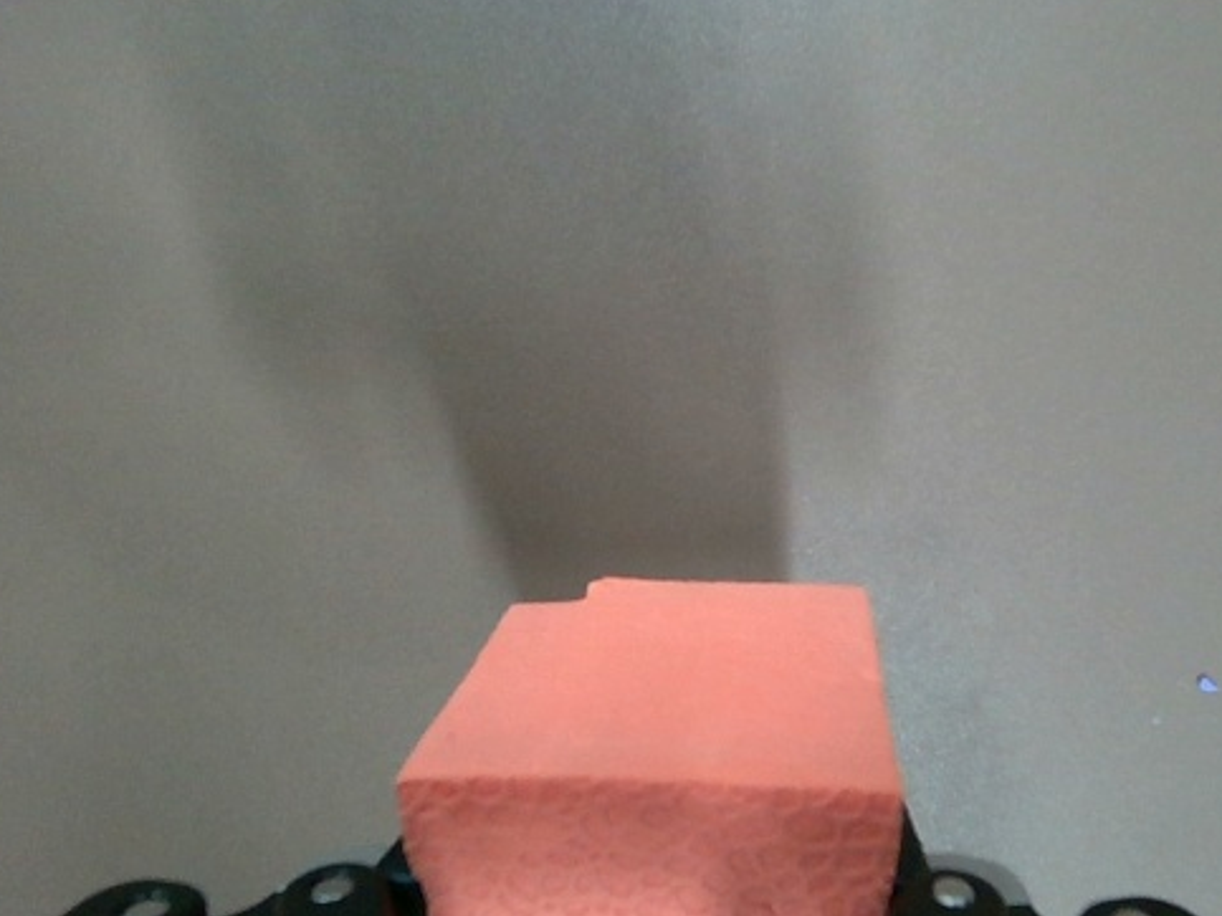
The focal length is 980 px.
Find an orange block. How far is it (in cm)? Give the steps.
Position in the image: (648, 798)
Opposite edges: (403, 818), (899, 818)
Apparent size = 899 − 403 = 496 px
True size ≈ 5.9 cm
Depth = focal length × true size / apparent size = 980 × 5.9 / 496 = 11.7 cm
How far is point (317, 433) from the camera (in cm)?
22.4
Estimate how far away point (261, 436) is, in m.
0.224
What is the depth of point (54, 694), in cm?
23.7
